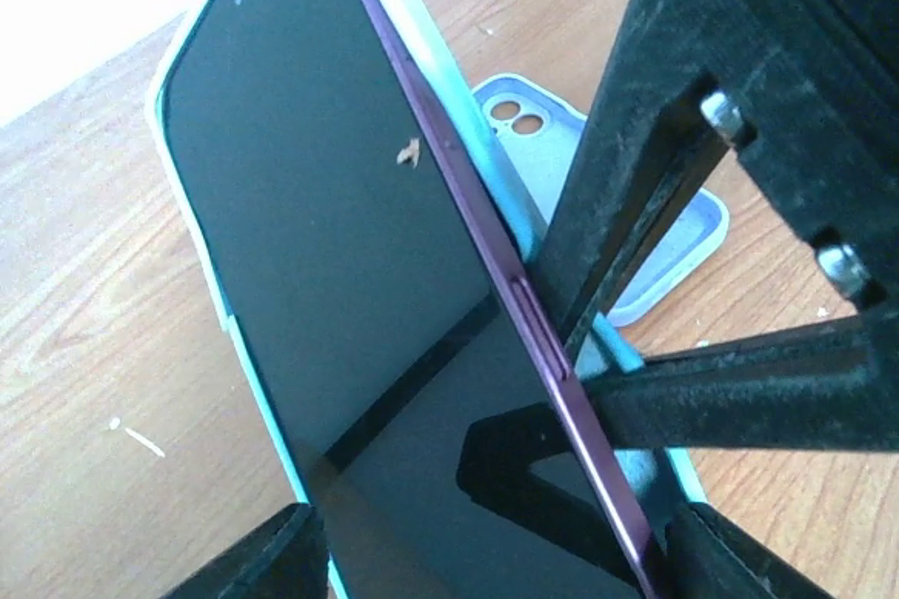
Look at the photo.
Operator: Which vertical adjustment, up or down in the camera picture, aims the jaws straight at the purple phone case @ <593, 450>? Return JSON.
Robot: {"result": "up"}
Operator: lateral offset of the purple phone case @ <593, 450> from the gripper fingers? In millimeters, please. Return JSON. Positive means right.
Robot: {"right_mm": 14}
